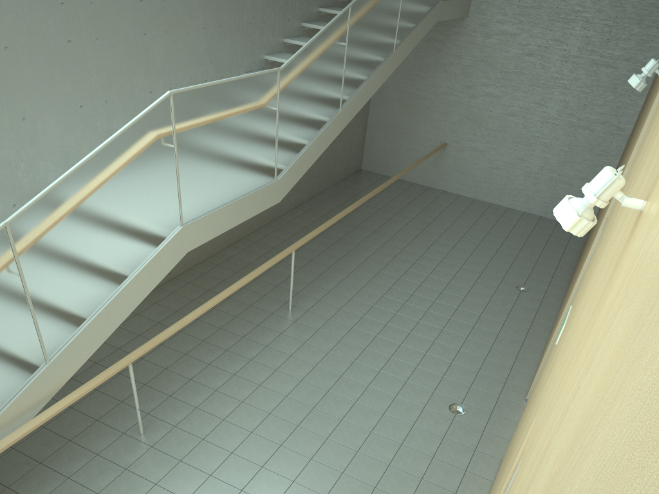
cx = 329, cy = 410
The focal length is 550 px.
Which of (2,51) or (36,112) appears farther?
(36,112)

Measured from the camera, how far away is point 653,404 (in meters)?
0.54

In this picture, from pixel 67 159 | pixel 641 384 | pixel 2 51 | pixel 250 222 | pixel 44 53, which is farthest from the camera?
pixel 250 222

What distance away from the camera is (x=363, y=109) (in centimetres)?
1052

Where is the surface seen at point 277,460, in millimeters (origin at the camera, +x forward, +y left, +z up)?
(4957, 476, -450)

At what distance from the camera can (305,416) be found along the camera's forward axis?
5443mm

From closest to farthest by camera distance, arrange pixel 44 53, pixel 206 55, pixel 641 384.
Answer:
pixel 641 384 → pixel 44 53 → pixel 206 55

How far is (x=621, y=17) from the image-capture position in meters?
8.31

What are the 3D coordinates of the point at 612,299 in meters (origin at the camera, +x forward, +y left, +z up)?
(1.30, -0.67, 0.26)

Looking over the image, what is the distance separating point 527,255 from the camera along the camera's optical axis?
895cm

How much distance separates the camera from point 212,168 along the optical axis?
4734mm

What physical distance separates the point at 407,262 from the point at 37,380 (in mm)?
5895

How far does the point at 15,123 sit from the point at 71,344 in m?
2.18

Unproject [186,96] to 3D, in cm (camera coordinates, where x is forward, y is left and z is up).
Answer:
(415, 108, 239)

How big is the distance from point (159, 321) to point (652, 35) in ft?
27.8

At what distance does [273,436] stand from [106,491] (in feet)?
5.04

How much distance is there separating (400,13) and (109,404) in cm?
602

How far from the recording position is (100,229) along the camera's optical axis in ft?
12.7

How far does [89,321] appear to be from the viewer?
4.10m

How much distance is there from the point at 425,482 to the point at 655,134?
127 inches

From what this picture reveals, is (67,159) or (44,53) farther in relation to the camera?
(67,159)

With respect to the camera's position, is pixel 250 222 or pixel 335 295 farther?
pixel 250 222

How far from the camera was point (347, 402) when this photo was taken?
5664 millimetres
